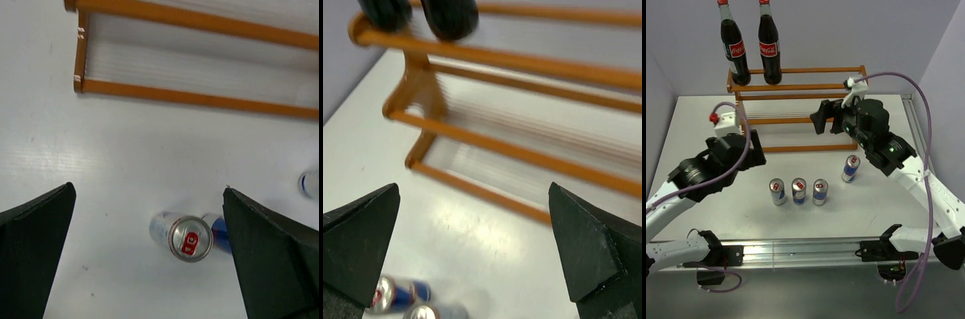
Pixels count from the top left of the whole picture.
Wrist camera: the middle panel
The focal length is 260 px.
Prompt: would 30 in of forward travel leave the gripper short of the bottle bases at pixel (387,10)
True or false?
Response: false

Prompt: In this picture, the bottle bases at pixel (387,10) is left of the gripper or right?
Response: left

